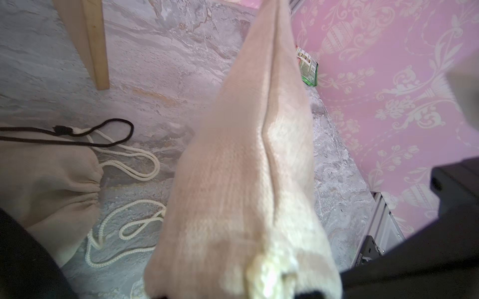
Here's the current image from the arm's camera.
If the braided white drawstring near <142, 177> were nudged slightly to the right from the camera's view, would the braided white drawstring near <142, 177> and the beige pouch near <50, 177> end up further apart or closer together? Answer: further apart
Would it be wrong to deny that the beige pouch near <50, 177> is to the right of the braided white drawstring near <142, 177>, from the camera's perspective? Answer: no
